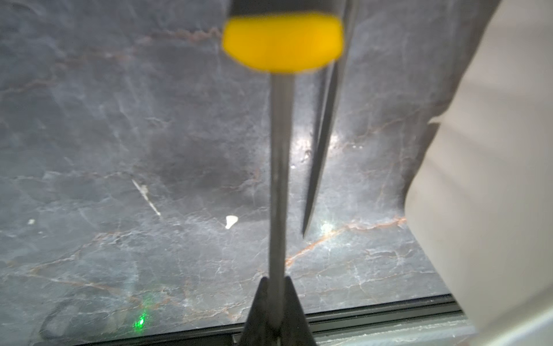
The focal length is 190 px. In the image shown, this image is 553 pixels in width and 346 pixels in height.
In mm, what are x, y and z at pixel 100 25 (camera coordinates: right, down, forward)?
(-53, -43, 59)

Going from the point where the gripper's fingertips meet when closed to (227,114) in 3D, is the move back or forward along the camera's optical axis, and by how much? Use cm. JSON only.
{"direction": "back", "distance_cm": 1.7}

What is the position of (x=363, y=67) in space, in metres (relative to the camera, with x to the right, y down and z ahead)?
(0.034, -0.039, 0.074)

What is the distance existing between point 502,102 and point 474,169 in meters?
0.02

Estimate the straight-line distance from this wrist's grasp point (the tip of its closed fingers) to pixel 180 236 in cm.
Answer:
6.1

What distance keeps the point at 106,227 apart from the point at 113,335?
0.14 m

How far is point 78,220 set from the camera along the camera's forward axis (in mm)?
99

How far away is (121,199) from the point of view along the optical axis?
9.5cm

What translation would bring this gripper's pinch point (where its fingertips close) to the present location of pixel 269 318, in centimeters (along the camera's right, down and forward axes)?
(-0.2, -0.5, -2.9)

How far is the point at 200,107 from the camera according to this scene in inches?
2.97

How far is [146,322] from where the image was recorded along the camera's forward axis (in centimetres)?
16.8

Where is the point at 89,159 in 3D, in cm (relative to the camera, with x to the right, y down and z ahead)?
(-7.9, -0.6, 8.2)

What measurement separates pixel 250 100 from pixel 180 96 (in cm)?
2.6

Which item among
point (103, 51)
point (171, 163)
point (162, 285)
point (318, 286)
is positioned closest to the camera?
point (103, 51)

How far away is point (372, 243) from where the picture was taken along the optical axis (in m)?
0.14

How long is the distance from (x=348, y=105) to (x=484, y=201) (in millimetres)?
56

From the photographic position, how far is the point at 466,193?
7.2 cm

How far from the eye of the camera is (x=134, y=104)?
0.07 m

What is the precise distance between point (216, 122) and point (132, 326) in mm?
198

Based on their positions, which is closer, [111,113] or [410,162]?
[111,113]

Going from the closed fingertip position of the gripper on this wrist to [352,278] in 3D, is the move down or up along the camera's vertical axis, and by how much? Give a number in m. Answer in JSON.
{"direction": "down", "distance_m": 0.031}

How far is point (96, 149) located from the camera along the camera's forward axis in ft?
0.26

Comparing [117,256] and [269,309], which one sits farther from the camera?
[117,256]

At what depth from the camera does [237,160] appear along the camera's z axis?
9.0 cm

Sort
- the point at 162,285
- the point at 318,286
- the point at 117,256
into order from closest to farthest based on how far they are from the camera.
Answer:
the point at 117,256, the point at 162,285, the point at 318,286

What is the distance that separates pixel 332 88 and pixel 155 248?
0.13 metres
